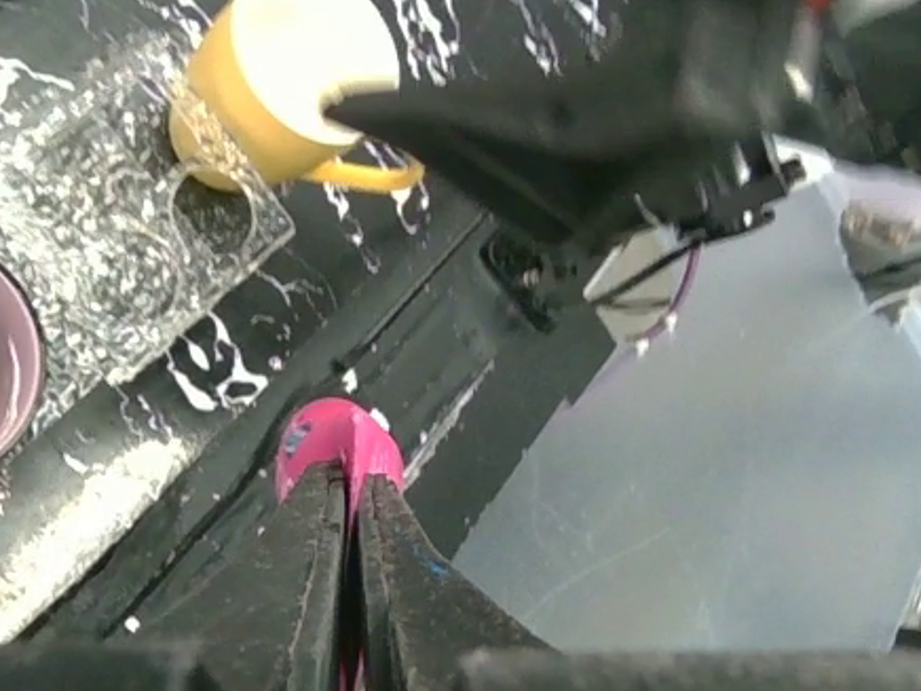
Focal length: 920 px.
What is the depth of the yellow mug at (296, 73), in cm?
40.2
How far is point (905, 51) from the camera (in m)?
0.193
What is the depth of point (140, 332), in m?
0.350
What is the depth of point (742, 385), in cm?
68.8
